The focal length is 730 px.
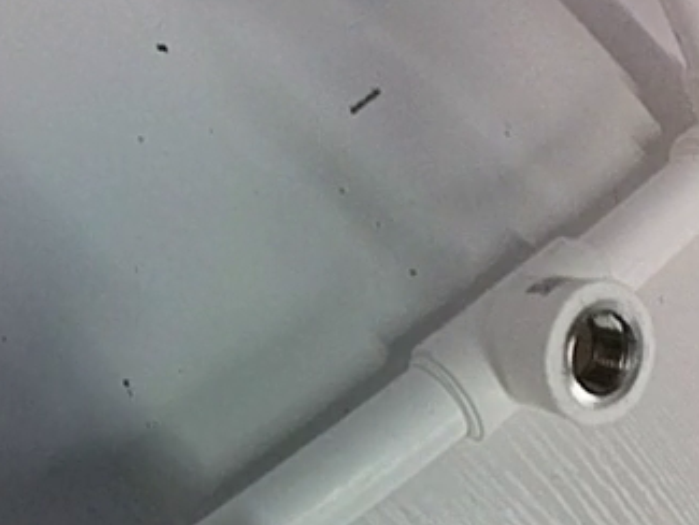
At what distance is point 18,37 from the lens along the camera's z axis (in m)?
0.253

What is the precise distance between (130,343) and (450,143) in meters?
0.129

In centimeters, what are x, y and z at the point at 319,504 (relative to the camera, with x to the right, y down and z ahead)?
(-0.7, 6.5, 19.0)

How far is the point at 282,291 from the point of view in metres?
0.234

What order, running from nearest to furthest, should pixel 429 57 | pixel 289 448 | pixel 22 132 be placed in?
pixel 289 448 < pixel 22 132 < pixel 429 57

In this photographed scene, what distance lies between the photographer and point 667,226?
0.753ft

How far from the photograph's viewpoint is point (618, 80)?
0.275m

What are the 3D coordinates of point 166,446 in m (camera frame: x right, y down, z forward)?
(-0.056, 0.056, 0.215)

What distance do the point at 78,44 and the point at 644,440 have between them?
0.810ft

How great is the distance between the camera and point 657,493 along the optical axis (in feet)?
0.748

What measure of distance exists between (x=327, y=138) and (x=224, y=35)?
0.186ft

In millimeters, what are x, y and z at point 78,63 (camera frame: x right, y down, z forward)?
(-97, -76, 252)

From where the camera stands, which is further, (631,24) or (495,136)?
(631,24)

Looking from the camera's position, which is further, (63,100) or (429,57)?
(429,57)

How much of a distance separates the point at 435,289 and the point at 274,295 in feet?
0.173

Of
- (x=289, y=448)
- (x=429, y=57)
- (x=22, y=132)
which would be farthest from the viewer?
(x=429, y=57)

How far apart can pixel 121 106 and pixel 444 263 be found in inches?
4.90

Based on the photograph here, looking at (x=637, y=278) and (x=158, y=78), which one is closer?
(x=637, y=278)

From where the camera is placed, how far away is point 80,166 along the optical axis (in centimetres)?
24.0

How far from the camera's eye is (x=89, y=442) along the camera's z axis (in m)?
0.212

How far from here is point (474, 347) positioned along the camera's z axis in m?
0.202

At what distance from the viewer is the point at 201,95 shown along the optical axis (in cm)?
25.2
